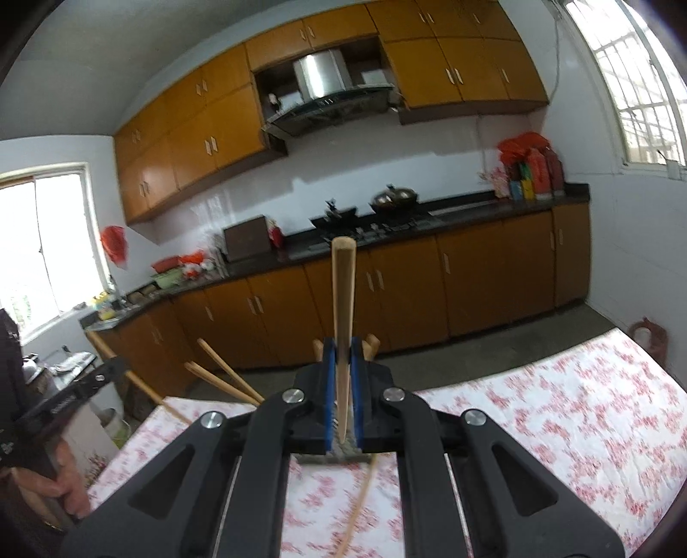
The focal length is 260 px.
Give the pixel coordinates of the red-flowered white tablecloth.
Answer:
(558,412)

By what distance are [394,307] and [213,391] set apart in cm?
144.2

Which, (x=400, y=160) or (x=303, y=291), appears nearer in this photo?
(x=303, y=291)

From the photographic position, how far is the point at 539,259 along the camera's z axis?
1287mm

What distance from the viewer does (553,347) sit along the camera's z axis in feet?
3.764

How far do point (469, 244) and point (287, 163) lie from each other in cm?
144.1

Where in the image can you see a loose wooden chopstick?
(359, 511)

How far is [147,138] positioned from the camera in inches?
61.14

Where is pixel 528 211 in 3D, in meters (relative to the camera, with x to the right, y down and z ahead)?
(1.088, -0.403, 1.228)

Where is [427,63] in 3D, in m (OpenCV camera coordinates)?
(0.543, -1.387, 1.193)

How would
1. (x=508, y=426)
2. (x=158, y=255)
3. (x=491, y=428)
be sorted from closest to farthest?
(x=491, y=428) → (x=508, y=426) → (x=158, y=255)

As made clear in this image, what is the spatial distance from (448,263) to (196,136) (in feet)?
6.325

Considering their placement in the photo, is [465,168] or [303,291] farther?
[465,168]

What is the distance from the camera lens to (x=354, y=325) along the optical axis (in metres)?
1.579

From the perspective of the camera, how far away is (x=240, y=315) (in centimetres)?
166.5

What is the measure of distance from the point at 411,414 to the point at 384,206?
5.178ft

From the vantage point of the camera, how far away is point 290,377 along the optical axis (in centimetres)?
169.1

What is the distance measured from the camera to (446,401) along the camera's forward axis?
0.419m

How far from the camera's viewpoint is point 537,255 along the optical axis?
4.205 feet
